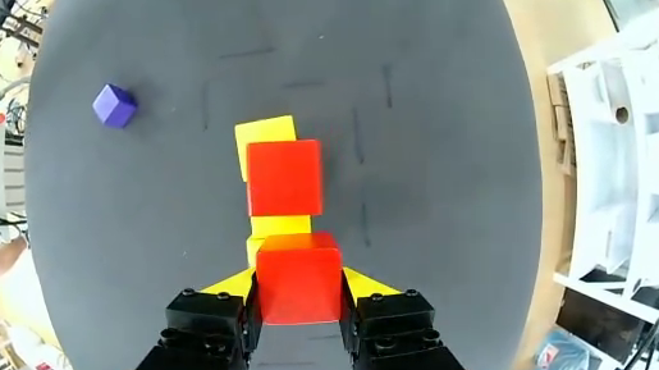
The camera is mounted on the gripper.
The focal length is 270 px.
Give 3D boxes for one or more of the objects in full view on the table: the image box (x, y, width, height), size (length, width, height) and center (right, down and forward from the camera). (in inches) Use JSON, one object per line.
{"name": "purple cube", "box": [93, 83, 44, 45], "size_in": [1.5, 1.4, 1.2], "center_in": [-8.0, -2.9, 7.6]}

